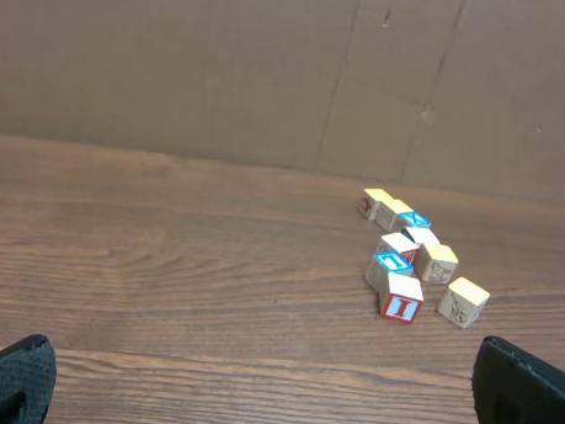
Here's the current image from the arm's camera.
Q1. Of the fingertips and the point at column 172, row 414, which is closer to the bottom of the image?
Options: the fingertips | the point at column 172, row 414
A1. the point at column 172, row 414

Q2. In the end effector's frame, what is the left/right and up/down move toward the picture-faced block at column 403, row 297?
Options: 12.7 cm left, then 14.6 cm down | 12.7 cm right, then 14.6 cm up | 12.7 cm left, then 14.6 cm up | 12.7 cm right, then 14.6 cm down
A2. 12.7 cm right, then 14.6 cm down

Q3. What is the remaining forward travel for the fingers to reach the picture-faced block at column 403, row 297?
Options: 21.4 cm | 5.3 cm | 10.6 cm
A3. 21.4 cm

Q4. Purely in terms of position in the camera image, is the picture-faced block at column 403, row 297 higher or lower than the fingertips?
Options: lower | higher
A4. higher

